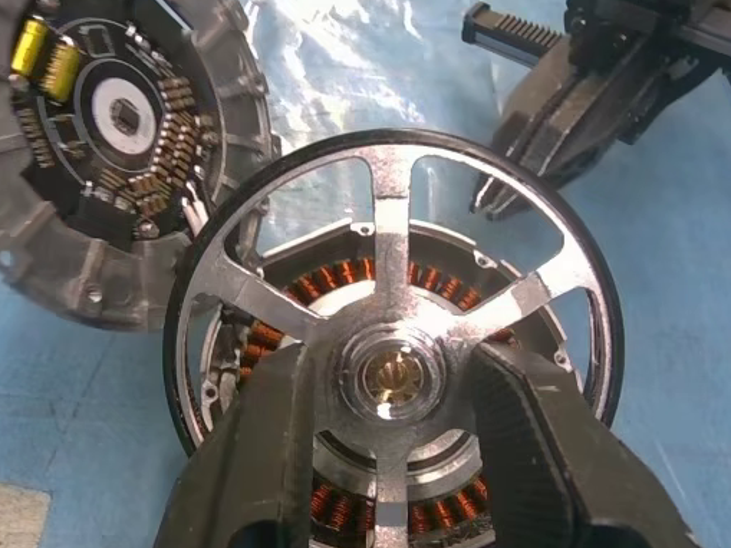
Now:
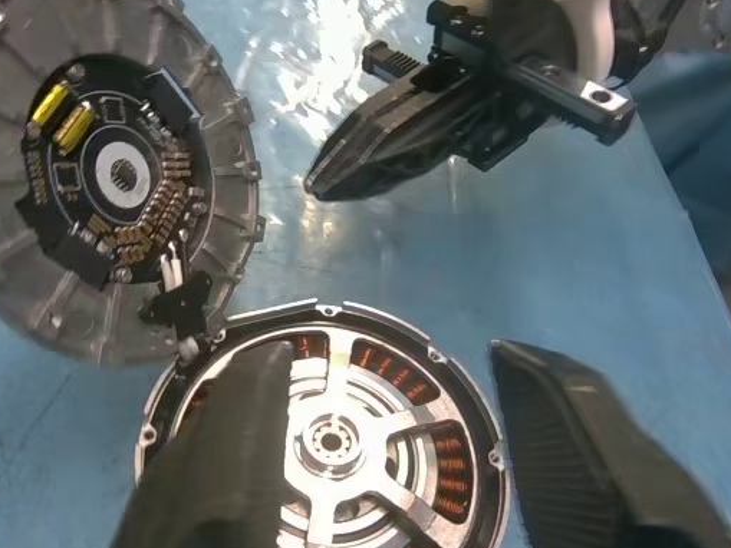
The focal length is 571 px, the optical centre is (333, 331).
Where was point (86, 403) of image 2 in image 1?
[136, 365]
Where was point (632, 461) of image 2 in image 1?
on the gripper
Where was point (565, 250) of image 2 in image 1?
[622, 173]
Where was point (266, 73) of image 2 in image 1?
out of view
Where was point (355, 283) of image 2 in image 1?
hidden
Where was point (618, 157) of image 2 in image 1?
hidden
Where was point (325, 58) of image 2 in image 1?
out of view
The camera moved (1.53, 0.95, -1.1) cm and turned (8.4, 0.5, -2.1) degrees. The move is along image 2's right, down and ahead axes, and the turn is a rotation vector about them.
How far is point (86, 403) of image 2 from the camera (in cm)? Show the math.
Same point in image 1: (136, 365)
Lens distortion: small
Without the rotation = (136, 365) rotated by (-8.4, -0.5, 2.1) degrees = (124, 443)
Shift in y = 443 - 403 = 40 px
Pixels from centre = 443 - 331 = 112 px
Depth = (focal length * move down - pixels from centre * move ahead) / shift = (571 * 0.95 - 112 * (-1.1)) / 40 = (542.45 - (-123.2)) / 40 = 665.65 / 40 = 16.6 cm
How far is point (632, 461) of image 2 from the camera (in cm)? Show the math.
Same point in image 1: it moves with the camera, so can't triangulate
Estimated depth ~ 6.6 cm
